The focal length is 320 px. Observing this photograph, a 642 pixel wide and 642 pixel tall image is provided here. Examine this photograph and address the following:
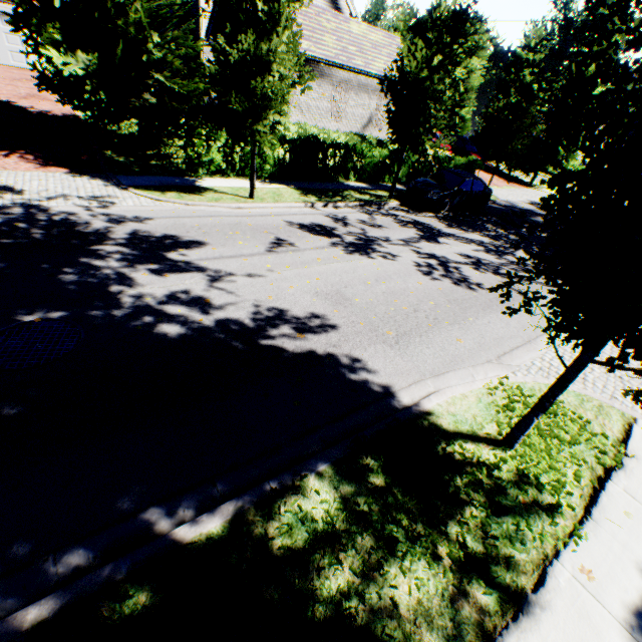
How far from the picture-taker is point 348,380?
5.01 meters

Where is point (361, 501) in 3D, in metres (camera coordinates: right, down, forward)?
(0.43, 1.91, 3.41)

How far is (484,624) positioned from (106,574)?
317 cm

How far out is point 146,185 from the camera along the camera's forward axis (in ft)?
35.0

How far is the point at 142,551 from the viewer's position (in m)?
2.74

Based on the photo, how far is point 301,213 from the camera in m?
11.5

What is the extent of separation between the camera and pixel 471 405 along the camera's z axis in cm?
486

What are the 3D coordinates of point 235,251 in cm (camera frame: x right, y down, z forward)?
(-213, -173, 798)

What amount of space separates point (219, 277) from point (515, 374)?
19.9 feet

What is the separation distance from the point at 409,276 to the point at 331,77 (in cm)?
1439

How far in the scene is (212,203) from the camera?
10336mm

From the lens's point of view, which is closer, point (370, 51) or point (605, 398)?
point (605, 398)

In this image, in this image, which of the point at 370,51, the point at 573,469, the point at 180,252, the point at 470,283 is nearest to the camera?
the point at 573,469

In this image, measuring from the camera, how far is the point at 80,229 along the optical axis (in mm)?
7496

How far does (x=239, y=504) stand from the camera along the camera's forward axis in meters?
3.18

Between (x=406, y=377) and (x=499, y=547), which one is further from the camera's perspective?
(x=406, y=377)

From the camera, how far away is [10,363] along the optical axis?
13.7ft

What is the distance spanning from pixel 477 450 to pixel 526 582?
1389 millimetres

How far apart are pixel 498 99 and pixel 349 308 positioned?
35046mm

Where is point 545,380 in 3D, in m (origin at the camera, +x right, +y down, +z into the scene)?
(3.97, 1.06, 5.69)

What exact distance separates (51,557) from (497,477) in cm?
456

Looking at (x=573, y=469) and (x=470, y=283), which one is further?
(x=470, y=283)

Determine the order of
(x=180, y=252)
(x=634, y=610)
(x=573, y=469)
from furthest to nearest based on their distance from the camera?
(x=180, y=252)
(x=573, y=469)
(x=634, y=610)
